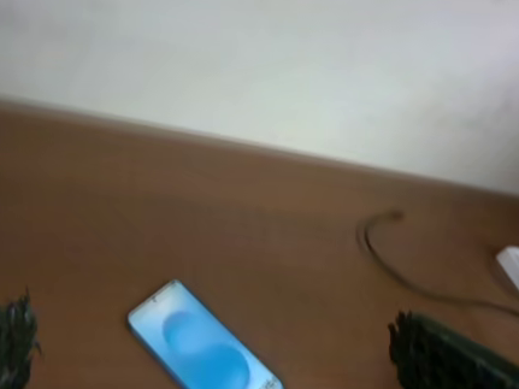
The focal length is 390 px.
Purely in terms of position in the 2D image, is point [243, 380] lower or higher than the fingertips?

lower

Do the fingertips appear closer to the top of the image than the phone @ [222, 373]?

yes

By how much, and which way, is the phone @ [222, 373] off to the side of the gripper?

right: 1 mm

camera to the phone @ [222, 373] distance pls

379 mm

